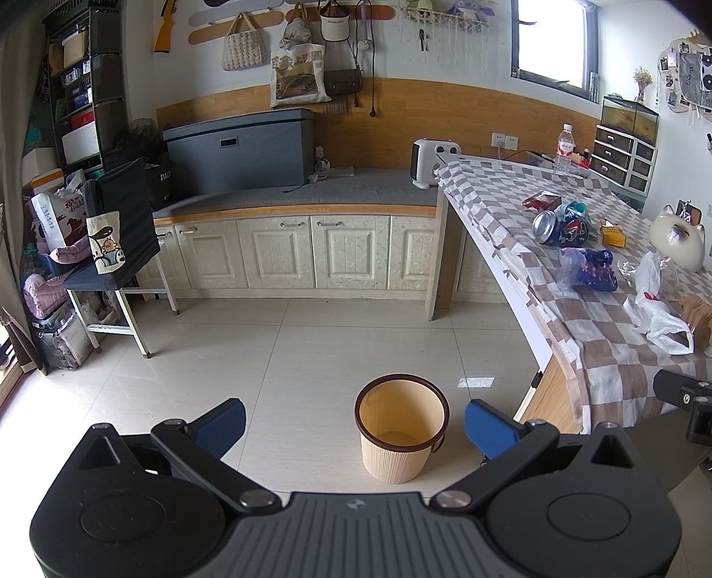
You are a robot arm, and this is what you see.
(1) i need the depth for the spot at pixel [127, 371]
Reply in plain English.
Solution: Close to 124 centimeters.
(2) How far is the spot at pixel [192, 415] from where the picture was taken? Reply in plain English.
Solution: Depth: 108 centimeters.
(3) Estimate the true distance between the spot at pixel [554, 302] and the spot at pixel [192, 415]. Reply in plain English.
Solution: Close to 116 centimeters.
(4) quick q: the spot at pixel [578, 515] under 2.3 centimeters from the cam? Return a boolean.
Solution: false
(5) Length of the straight line joining the spot at pixel [578, 515] and the spot at pixel [390, 260]? Reply in plain English.
Solution: Just about 147 centimeters.
(6) For this image, is the spot at pixel [390, 260] less than 80 centimeters away from the camera? Return a boolean.
Solution: false
(7) Depth difference? the spot at pixel [241, 299] vs. the spot at pixel [554, 302]. Reply in plain English.
Solution: Around 129 centimeters deeper.
